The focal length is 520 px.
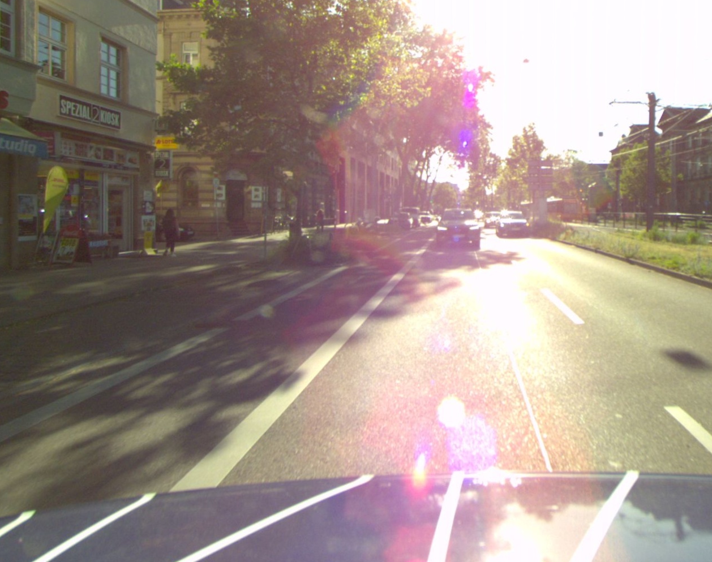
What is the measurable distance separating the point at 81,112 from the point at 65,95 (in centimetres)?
63

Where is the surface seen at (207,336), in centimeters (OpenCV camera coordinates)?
(-200, 75, 824)

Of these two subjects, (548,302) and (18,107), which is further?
(18,107)

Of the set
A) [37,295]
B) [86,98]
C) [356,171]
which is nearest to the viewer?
[37,295]

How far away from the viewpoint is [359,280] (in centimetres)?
1328

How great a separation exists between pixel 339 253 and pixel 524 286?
7.40m

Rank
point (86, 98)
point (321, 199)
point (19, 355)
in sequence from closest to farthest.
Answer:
point (19, 355) < point (86, 98) < point (321, 199)

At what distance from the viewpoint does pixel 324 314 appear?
360 inches

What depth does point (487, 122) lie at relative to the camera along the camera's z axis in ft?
177

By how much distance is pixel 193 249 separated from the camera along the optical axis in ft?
80.1

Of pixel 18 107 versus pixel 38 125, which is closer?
pixel 18 107

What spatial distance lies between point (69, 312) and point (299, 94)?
436 inches

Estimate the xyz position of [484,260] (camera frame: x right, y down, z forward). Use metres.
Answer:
(4.25, -0.65, 16.14)

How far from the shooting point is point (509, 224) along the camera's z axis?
1112 inches

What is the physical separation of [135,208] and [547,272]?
547 inches

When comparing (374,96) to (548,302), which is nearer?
(548,302)

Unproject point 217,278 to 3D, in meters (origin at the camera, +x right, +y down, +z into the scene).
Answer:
(-3.27, -0.16, 14.10)

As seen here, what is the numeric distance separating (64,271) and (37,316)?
6.05 meters

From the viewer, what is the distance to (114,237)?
19236 mm

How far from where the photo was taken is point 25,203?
1480 cm

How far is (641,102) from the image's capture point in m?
23.3

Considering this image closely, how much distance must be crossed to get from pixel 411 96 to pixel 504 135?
31.3 meters

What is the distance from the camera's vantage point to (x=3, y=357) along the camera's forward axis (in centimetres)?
741
